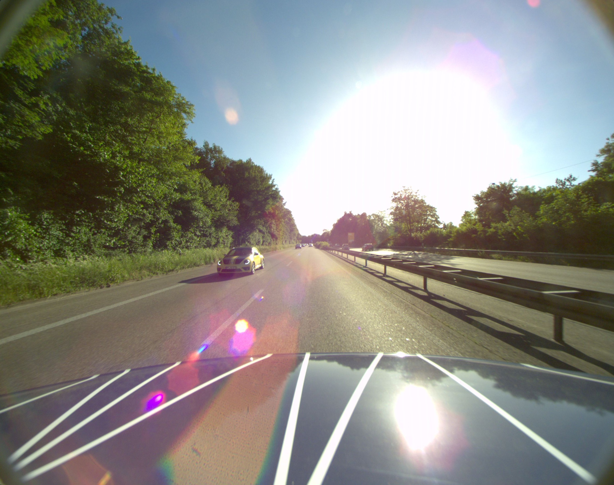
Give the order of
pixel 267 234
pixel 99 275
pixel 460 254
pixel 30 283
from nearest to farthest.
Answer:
1. pixel 30 283
2. pixel 99 275
3. pixel 460 254
4. pixel 267 234

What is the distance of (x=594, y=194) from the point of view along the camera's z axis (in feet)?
78.0

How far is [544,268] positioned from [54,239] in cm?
2665

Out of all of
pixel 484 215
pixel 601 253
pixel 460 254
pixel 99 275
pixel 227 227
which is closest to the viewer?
pixel 99 275

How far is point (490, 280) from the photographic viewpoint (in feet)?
32.3

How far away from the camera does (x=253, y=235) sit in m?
43.5

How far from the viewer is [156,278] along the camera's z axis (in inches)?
455

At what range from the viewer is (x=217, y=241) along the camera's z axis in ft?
85.8

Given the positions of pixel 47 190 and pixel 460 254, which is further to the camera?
pixel 460 254

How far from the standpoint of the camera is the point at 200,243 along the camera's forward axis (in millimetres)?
22223

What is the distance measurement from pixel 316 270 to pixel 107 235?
12.7 m

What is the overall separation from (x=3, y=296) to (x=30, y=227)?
4901 millimetres

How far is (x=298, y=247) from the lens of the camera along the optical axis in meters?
65.5

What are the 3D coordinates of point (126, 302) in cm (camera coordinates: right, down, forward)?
(-566, 180, 672)

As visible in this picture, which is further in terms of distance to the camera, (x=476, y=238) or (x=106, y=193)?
(x=476, y=238)

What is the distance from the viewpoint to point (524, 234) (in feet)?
63.0

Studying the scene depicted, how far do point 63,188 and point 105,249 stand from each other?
153 inches

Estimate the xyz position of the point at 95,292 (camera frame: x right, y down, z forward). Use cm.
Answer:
(-820, 185, 832)

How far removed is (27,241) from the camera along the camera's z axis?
8781mm

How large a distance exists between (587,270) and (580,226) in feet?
17.4

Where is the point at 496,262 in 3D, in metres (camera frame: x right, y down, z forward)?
(14.95, 1.41, 17.15)

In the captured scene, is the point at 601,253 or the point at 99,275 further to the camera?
the point at 601,253

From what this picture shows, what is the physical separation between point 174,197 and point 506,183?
4833cm
